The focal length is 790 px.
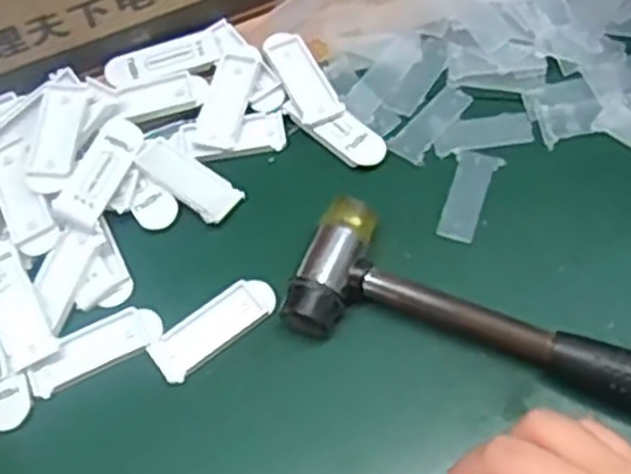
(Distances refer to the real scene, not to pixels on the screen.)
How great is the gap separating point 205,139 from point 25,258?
0.325 ft

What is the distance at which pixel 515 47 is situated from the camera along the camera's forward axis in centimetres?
39.6

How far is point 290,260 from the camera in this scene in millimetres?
359

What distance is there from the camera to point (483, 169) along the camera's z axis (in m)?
0.375

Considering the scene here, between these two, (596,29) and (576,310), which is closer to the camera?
(576,310)

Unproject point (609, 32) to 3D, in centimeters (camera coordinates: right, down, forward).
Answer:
(14.9, -10.4, 40.0)

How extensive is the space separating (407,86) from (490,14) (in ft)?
0.178

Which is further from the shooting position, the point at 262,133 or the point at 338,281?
the point at 262,133

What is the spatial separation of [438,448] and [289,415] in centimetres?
6.2

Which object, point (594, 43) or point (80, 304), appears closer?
point (80, 304)

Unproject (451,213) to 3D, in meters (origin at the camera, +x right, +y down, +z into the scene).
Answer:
(0.063, -0.011, 0.366)

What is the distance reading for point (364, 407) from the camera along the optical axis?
32.8cm

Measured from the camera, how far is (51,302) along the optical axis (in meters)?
0.346

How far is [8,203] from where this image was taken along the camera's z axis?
359 mm

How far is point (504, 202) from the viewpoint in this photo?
368mm

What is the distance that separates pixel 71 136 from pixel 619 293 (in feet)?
0.842

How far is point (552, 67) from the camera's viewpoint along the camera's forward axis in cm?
39.5

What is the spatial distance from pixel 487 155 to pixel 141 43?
0.180 m

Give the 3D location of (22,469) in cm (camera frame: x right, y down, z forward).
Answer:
(-11.7, 9.3, 32.0)

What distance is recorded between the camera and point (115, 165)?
1.198 ft

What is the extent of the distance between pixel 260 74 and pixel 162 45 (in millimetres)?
52
